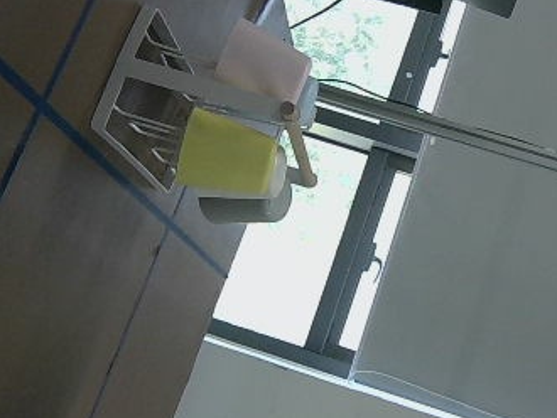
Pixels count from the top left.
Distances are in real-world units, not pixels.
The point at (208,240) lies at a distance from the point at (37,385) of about 44.6 cm.
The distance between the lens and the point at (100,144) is 78.0 cm.
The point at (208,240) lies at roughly 122.2 cm from the camera.
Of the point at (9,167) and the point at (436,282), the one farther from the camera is the point at (436,282).
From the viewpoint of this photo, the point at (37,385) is 81.5 cm away.
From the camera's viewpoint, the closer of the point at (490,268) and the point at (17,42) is the point at (17,42).
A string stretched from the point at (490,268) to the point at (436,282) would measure 18.3 cm.
